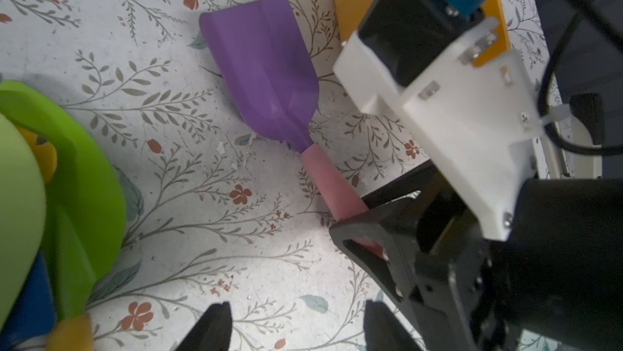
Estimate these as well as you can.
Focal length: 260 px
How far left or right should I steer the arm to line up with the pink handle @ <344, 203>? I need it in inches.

To line the gripper up with the pink handle @ <344, 203>, it needs to move 1.4 in to the right.

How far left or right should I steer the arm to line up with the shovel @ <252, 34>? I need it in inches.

To line the gripper up with the shovel @ <252, 34>, it needs to move 1.1 in to the left.

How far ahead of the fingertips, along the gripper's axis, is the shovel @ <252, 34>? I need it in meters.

Moving straight along its axis, the tool tip reaches the level of the shovel @ <252, 34> after 0.135 m.

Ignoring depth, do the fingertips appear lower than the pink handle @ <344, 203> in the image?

Yes.

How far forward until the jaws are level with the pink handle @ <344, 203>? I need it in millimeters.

The pink handle @ <344, 203> lies ahead of the gripper tips, along the gripper axis, by 89 mm.

